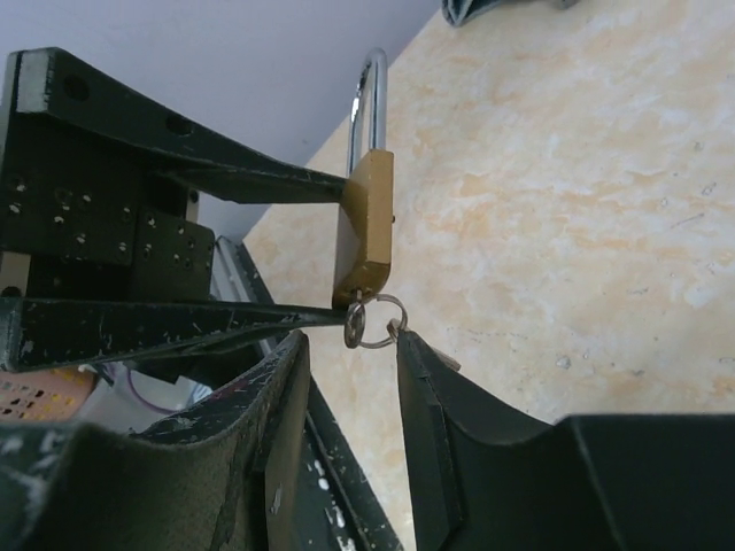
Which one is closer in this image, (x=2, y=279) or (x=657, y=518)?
(x=657, y=518)

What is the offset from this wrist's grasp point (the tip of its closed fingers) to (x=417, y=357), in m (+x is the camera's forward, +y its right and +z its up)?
(-0.035, 0.016, 0.000)

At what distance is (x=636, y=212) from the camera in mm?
310

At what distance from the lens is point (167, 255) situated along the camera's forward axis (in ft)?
0.63

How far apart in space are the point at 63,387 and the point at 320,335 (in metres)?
0.55

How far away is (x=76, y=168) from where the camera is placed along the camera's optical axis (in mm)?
149

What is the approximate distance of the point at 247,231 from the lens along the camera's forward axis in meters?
0.78

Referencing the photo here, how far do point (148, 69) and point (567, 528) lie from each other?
714mm

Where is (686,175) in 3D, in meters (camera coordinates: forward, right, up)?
(0.300, 0.215, 0.070)

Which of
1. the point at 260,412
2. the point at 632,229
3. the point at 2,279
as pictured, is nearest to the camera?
the point at 260,412

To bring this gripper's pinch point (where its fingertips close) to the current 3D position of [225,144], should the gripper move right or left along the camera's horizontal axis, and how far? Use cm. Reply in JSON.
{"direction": "left", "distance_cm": 4.9}

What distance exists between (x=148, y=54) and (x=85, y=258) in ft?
1.85

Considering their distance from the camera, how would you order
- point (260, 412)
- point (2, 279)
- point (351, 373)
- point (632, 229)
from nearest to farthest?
1. point (260, 412)
2. point (2, 279)
3. point (632, 229)
4. point (351, 373)

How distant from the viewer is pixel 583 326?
29.5cm

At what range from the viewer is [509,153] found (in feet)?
1.38

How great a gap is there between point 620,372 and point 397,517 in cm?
17.7

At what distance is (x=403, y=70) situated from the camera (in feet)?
2.09

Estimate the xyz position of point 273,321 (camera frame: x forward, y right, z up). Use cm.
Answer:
(17.2, -3.6, -1.6)

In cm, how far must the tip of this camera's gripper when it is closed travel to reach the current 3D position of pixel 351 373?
26.9

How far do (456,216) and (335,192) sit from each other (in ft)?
0.84

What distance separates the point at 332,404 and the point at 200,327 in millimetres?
267

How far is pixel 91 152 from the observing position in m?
0.15

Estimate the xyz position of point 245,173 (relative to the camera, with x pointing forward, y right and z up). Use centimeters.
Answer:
(17.2, -4.7, 4.0)

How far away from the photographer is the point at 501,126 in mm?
445

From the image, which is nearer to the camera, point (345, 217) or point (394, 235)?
point (345, 217)

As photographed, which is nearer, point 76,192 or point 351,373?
point 76,192

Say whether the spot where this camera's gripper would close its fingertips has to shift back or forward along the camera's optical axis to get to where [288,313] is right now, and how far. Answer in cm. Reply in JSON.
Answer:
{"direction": "forward", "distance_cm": 2.5}
